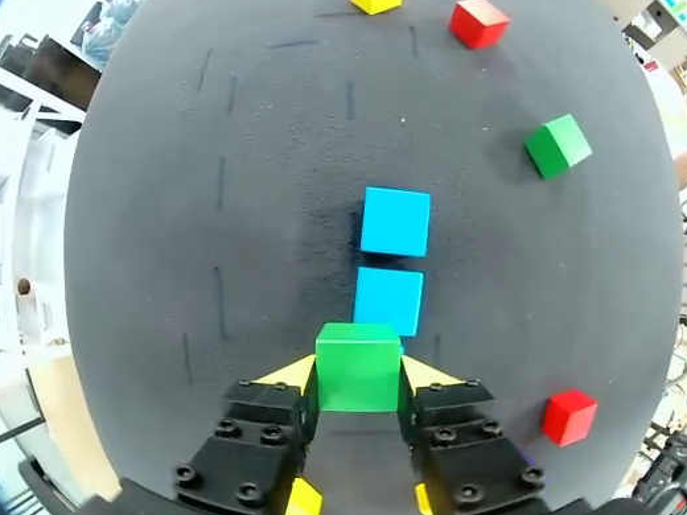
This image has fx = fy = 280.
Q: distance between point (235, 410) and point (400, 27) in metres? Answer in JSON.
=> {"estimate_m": 0.245}
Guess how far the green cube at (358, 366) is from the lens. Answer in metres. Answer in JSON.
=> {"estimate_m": 0.098}
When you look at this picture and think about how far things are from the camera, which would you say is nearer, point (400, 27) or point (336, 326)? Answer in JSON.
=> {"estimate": "point (336, 326)"}
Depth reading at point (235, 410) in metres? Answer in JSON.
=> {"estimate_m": 0.066}
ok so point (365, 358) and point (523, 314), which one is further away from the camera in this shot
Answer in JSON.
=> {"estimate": "point (523, 314)"}
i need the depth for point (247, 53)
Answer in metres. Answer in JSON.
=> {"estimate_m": 0.162}
